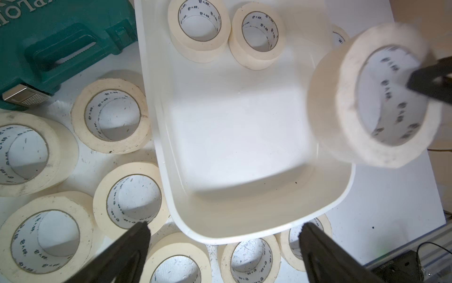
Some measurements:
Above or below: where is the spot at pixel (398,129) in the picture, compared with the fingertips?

The spot at pixel (398,129) appears above the fingertips in the picture.

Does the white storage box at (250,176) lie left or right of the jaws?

It's right for the white storage box at (250,176).

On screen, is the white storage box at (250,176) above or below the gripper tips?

The white storage box at (250,176) appears above the gripper tips in the image.

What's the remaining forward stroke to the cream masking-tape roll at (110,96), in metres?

Around 0.215 metres forward.

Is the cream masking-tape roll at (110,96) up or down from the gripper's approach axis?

You'd move up.

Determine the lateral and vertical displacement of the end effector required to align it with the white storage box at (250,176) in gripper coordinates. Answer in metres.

The gripper should go 0.052 metres right and 0.119 metres down.

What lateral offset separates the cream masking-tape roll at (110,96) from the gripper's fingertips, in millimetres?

That's 199 millimetres left.

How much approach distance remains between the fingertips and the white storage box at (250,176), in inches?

Close to 7.8 inches.

